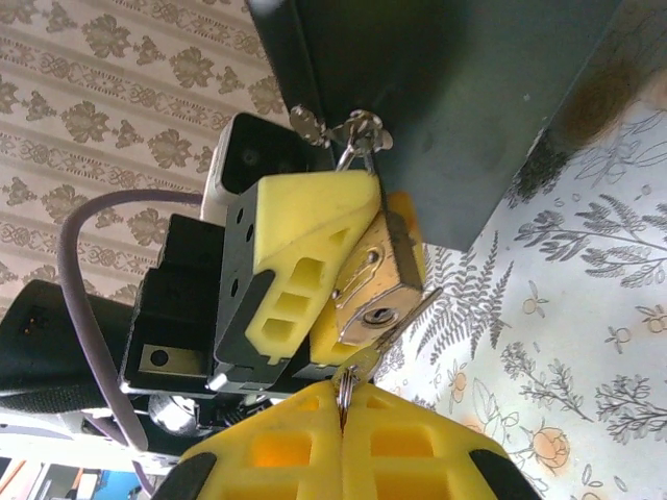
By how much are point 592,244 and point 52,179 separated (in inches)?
30.23

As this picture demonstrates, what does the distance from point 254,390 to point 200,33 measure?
70.3 centimetres

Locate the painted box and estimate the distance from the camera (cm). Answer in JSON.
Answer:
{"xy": [490, 94], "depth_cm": 11.8}

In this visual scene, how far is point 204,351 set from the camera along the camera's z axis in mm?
152

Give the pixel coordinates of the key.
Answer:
(412, 314)

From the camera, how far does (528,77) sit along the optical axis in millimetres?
110

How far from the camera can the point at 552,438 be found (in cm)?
17.3

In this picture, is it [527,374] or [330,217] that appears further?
[527,374]

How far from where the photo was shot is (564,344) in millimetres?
180

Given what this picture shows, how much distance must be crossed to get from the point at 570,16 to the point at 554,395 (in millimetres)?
151

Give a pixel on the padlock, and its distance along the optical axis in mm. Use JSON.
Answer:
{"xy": [380, 275], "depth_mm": 100}

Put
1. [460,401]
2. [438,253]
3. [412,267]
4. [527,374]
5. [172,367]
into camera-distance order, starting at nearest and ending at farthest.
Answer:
[412,267]
[172,367]
[527,374]
[460,401]
[438,253]

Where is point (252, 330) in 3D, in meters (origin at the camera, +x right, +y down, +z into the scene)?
(-0.025, 0.024, 0.123)

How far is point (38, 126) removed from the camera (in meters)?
0.65

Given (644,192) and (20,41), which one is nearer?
(644,192)

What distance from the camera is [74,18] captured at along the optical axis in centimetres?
63.7

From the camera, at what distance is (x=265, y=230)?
115 millimetres

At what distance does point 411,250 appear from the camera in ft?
0.34

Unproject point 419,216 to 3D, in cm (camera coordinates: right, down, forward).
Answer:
(3.9, -1.6, 19.1)

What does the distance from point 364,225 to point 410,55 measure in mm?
49
